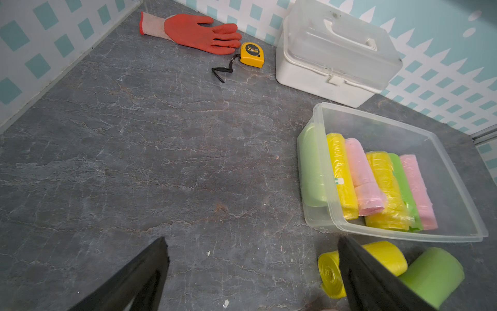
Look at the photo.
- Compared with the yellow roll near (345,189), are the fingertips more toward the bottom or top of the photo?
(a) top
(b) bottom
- b
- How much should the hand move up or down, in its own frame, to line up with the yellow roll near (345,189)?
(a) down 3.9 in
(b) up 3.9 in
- a
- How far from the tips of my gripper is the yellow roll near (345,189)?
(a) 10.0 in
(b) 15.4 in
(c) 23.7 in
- a
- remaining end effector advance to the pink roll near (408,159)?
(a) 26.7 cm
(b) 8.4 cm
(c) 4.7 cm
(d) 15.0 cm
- a
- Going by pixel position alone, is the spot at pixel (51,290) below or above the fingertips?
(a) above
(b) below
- b
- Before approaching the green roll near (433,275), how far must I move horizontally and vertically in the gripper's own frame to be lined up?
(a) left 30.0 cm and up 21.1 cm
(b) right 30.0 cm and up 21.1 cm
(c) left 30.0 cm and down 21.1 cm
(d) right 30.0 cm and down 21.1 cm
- d
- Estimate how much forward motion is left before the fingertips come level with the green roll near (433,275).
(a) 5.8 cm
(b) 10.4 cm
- b
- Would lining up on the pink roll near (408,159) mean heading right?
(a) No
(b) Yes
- b
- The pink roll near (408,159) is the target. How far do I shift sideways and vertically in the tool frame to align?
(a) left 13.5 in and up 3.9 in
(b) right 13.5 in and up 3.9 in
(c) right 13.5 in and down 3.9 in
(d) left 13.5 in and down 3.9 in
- c
